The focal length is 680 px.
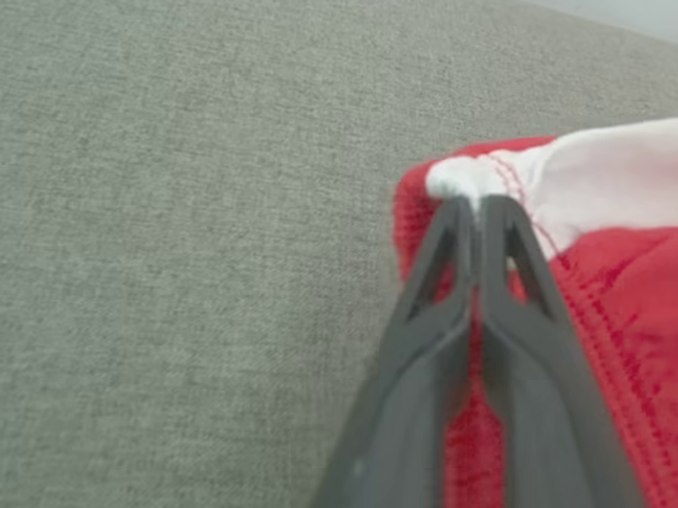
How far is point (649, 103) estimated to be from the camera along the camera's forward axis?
27.8cm

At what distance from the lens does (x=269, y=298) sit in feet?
0.556

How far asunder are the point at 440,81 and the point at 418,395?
18.9 cm

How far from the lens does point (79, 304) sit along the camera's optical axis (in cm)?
15.9

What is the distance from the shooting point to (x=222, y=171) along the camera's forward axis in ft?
0.625

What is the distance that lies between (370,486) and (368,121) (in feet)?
0.541

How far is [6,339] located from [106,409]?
2.6 centimetres

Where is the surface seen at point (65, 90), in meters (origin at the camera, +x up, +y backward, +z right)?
(0.045, -0.197, -0.074)

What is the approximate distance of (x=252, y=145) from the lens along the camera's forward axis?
7.84 inches

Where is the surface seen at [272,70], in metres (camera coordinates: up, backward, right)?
(0.060, -0.223, -0.021)

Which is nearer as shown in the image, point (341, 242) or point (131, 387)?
point (131, 387)

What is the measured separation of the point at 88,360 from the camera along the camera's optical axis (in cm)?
15.3

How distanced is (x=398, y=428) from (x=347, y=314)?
10.1 cm

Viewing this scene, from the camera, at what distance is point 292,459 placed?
0.149 metres

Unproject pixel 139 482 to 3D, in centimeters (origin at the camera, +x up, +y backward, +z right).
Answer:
(-4.4, -14.1, -3.7)

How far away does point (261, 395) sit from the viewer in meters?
0.155

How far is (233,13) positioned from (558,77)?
132mm

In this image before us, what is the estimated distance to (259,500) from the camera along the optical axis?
0.143 metres
